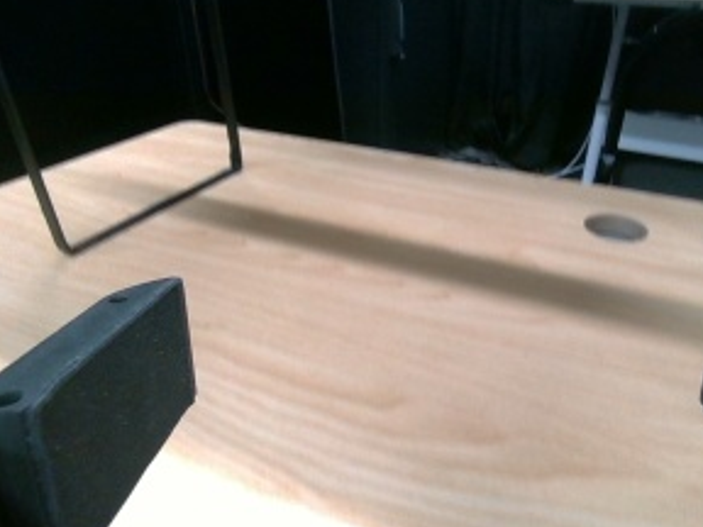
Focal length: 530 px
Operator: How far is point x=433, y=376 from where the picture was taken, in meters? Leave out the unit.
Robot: 0.206
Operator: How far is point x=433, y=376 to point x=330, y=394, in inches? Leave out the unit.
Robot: 1.6
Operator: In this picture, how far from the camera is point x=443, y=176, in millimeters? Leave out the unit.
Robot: 390
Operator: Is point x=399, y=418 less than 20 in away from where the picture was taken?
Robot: yes
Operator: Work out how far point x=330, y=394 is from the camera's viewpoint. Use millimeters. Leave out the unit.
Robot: 200
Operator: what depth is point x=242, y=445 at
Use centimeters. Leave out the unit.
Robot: 18.2
